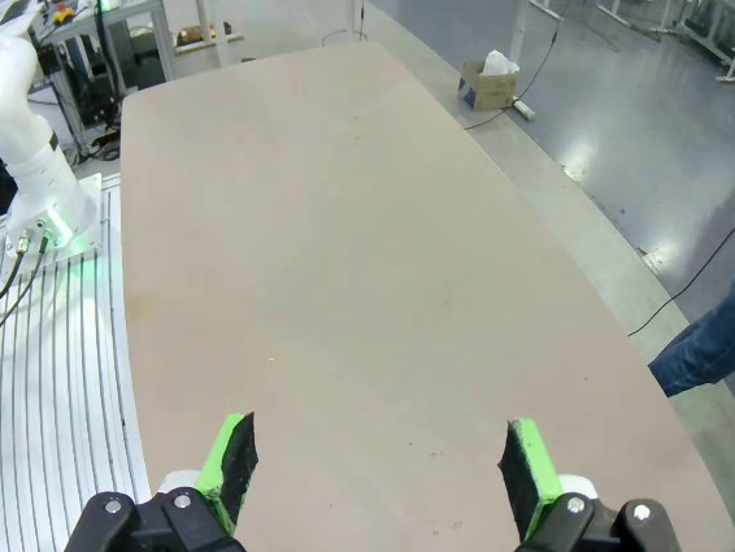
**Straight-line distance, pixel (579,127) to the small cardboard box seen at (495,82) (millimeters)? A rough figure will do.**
My estimate is 579 mm.

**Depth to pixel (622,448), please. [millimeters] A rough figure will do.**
454 mm, roughly.

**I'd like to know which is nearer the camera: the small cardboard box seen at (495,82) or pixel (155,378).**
Pixel (155,378) is closer.

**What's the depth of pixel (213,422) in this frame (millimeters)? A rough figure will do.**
468 mm.

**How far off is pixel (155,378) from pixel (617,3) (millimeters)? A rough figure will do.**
approx 5183 mm

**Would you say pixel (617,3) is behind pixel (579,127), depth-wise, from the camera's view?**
yes

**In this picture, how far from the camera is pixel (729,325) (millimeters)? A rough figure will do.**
I'd estimate 840 mm.

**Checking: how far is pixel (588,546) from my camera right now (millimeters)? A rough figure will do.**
Around 81 mm.

